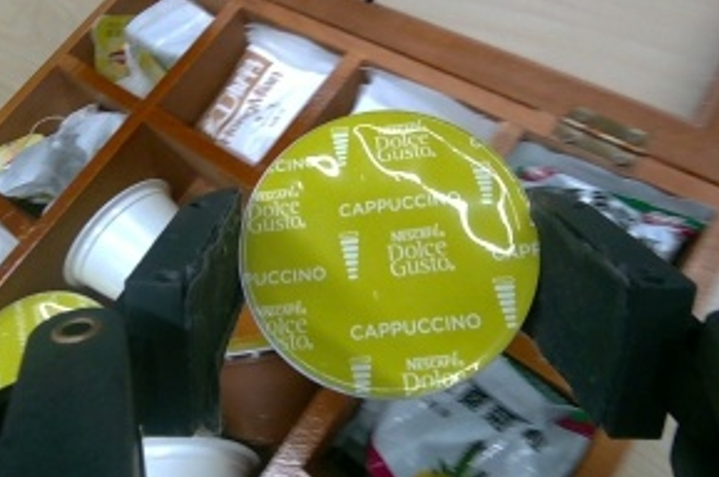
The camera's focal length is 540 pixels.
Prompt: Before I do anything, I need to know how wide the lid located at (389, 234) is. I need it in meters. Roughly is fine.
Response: 0.05 m

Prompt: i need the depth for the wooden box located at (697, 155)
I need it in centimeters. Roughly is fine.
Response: 16 cm

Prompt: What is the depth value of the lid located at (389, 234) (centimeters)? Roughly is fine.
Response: 9 cm

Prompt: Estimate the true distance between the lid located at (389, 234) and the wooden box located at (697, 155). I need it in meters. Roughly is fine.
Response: 0.12 m

